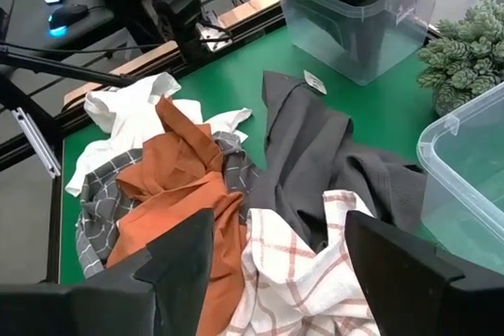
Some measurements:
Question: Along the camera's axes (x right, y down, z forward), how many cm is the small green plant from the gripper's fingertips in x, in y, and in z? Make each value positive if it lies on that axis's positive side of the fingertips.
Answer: (25.1, -15.4, 22.0)

